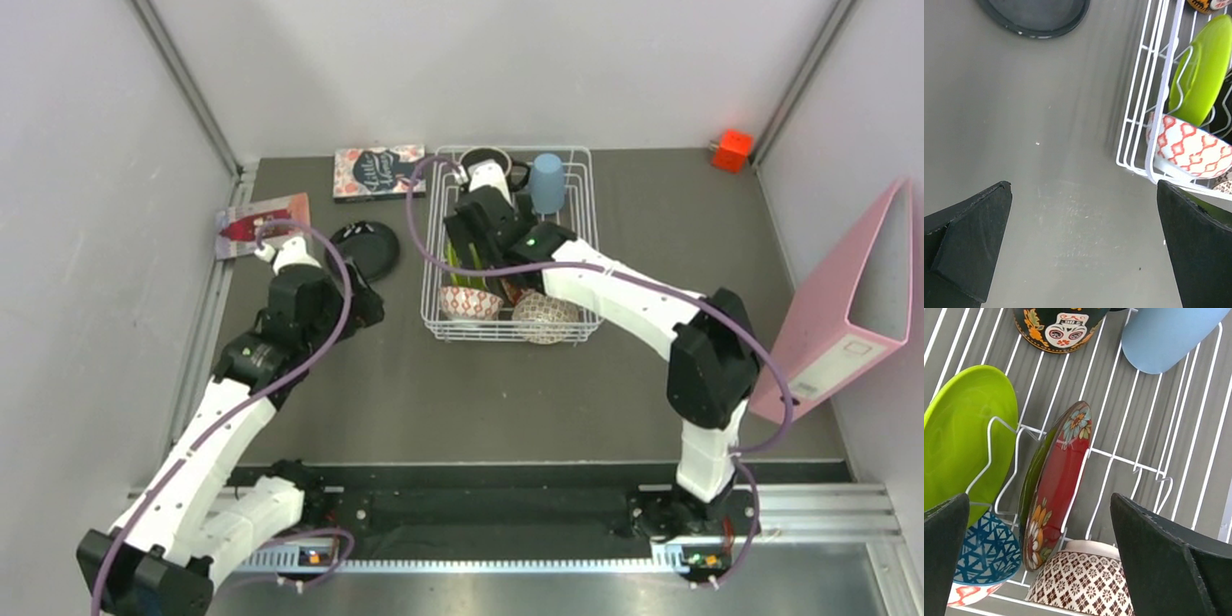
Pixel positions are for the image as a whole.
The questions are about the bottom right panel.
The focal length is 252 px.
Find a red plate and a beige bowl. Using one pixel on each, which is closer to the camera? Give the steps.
Red plate: at (1059, 481), depth ≈ 23.5 cm
Beige bowl: at (1081, 584), depth ≈ 20.1 cm
Comparison: 20.1 < 23.5
Closer: beige bowl
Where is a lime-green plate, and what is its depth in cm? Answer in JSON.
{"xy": [956, 436], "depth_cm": 19.7}
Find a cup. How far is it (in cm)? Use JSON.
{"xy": [1168, 333], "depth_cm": 26.6}
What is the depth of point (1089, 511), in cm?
31.5
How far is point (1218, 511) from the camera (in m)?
0.347
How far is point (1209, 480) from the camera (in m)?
0.346
